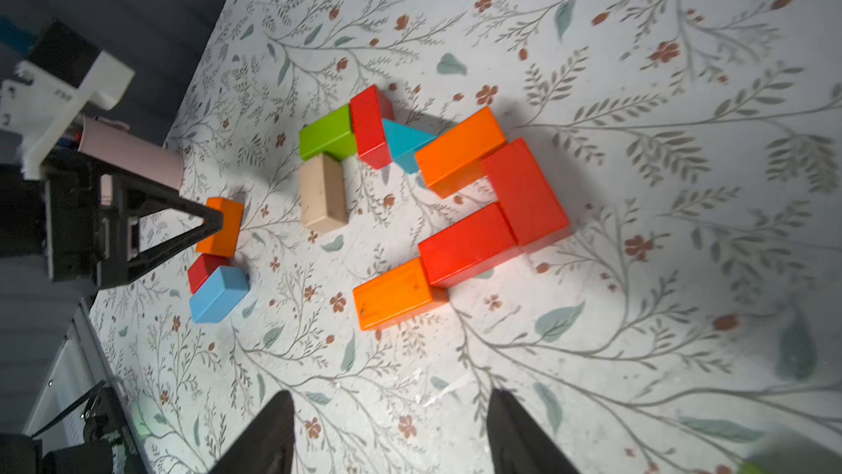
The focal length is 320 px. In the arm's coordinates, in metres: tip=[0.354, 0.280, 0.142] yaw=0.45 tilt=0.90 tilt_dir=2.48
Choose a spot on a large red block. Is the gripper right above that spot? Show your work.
Large red block: pixel (474, 245)
Spot straight below the gripper: (498, 373)
Offset right in the image ≈ -0.001 m
Offset up in the image ≈ 0.071 m
Image right, in the arm's axes = (cos(yaw), sin(yaw)) = (cos(0.45), sin(0.45)) = (0.900, 0.435)
Image up, in the arm's axes = (-sin(yaw), cos(yaw)) = (-0.435, 0.900)
Move = offset right × image right + offset up × image up = -0.001 × (0.900, 0.435) + 0.071 × (-0.435, 0.900) = (-0.032, 0.063) m
Target = tip + move = (0.354, 0.280) + (-0.032, 0.063) = (0.322, 0.343) m
Length of the move = √((-0.032)² + 0.063²) = 0.071 m
Lined up (within 0.02 m)? 0.071 ≥ 0.02, so no
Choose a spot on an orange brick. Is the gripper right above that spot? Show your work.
Orange brick: pixel (395, 296)
Spot straight below the gripper: (498, 373)
Offset right in the image ≈ -0.058 m
Offset up in the image ≈ 0.045 m
Image right, in the arm's axes = (cos(yaw), sin(yaw)) = (cos(0.45), sin(0.45)) = (0.900, 0.435)
Image up, in the arm's axes = (-sin(yaw), cos(yaw)) = (-0.435, 0.900)
Move = offset right × image right + offset up × image up = -0.058 × (0.900, 0.435) + 0.045 × (-0.435, 0.900) = (-0.072, 0.015) m
Target = tip + move = (0.354, 0.280) + (-0.072, 0.015) = (0.282, 0.295) m
Length of the move = √((-0.072)² + 0.015²) = 0.074 m
Lined up (within 0.02 m)? 0.074 ≥ 0.02, so no
